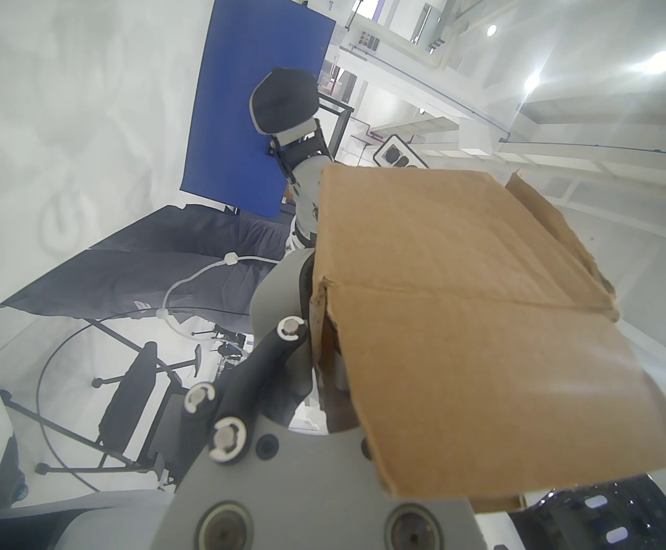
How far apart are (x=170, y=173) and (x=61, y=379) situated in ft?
4.750

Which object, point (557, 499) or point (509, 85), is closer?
point (557, 499)

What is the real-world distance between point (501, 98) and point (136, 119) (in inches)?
260.35

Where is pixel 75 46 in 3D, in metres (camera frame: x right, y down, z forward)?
(-0.189, -0.173, 0.162)

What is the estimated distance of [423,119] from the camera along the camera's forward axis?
5809mm

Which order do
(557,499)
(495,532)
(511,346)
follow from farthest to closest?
(557,499) → (495,532) → (511,346)

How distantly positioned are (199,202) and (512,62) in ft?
20.747

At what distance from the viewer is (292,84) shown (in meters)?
0.189

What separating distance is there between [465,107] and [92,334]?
651.5 centimetres

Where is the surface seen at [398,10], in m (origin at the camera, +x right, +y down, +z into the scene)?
(1.457, -5.097, 4.442)

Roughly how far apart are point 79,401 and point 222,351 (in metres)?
4.114

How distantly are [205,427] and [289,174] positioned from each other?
0.211 m

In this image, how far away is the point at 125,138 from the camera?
10.46 inches

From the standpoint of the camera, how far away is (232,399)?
0.217 feet

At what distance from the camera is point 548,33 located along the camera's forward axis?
3.478 meters

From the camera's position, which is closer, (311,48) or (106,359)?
(311,48)

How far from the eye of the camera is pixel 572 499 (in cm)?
35.9

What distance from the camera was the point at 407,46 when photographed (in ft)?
14.739

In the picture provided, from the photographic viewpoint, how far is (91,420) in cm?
137.6

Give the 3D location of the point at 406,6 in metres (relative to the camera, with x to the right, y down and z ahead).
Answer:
(1.602, -5.159, 4.399)

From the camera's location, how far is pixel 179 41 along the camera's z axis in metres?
0.301

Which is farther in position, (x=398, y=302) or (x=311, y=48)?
(x=311, y=48)

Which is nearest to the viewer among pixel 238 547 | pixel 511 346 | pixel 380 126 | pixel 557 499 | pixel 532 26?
pixel 238 547
